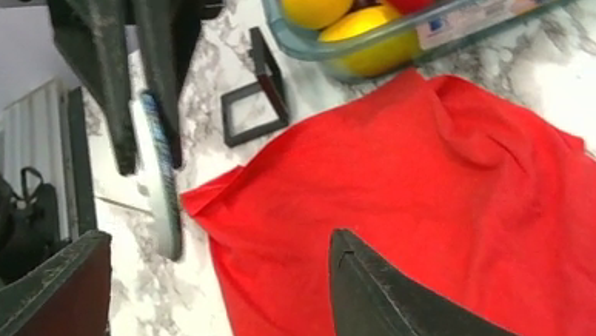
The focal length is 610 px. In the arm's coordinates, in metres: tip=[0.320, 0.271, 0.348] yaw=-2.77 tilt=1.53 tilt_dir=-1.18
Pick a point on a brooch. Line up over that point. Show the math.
Brooch: at (159, 179)
Going straight down, the gripper lands at: (218, 243)
Error right in the picture ≈ -0.002 m
Error up in the picture ≈ 0.003 m
Picture right, in the arm's axes = (cos(yaw), sin(yaw)) = (cos(-2.77), sin(-2.77)) = (-0.932, -0.363)
Picture up, in the arm's axes = (-sin(yaw), cos(yaw)) = (0.363, -0.932)
Move = error right * picture right + error up * picture up = -0.002 * (-0.932, -0.363) + 0.003 * (0.363, -0.932) = (0.003, -0.002) m
New position = tip + move = (0.320, 0.271) + (0.003, -0.002) = (0.323, 0.269) m
Distance to move = sqrt(0.003^2 + (-0.002)^2) = 0.004 m
Lined up already (within 0.02 m)? 0.004 < 0.02, so yes
